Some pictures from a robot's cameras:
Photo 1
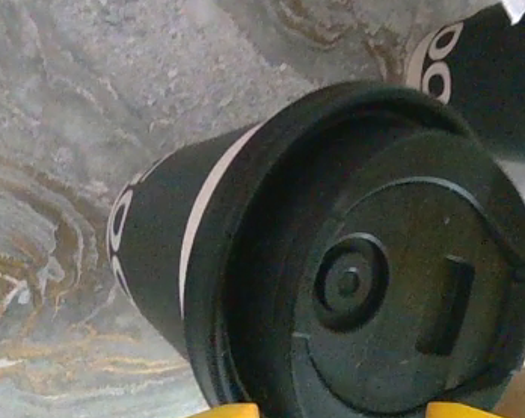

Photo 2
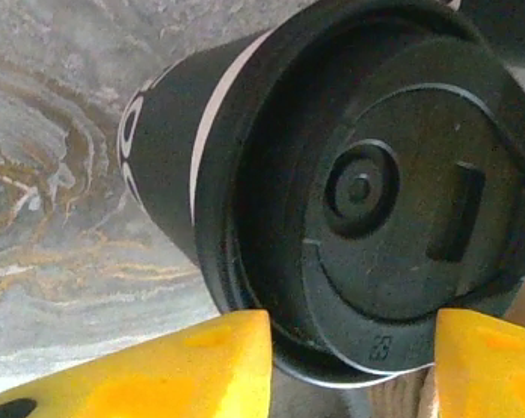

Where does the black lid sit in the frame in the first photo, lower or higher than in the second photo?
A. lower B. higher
A
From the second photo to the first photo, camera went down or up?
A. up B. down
A
